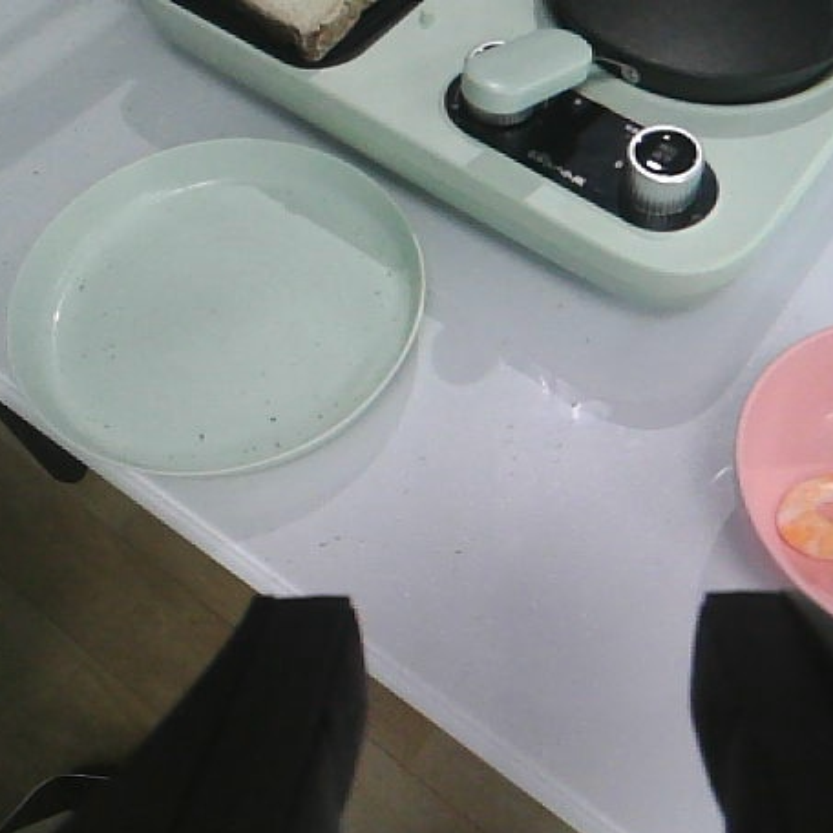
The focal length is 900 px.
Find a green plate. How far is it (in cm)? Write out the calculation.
Location: (218, 302)
Edges: (10, 306), (422, 306)
Span in the image = 422 - 10 = 412 px
Actual span ≈ 18.4 cm
Depth = focal length × actual span / span in the image = 900 × 18.4 / 412 = 40.2 cm
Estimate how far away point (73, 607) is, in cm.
116.4
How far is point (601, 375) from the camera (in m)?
0.417
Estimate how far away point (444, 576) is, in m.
0.370
